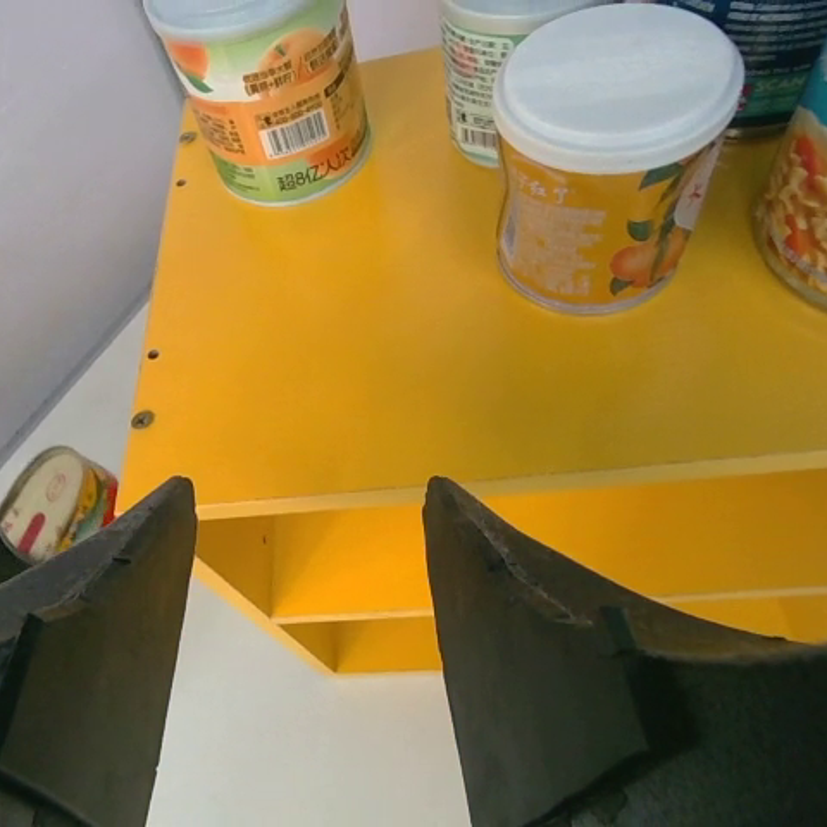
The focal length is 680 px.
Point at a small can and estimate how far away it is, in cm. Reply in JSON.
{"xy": [266, 68], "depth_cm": 24.7}
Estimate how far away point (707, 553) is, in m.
0.340
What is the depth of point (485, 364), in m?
0.238
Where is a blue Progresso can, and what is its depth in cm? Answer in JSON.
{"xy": [810, 211], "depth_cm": 20.1}
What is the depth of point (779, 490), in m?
0.348
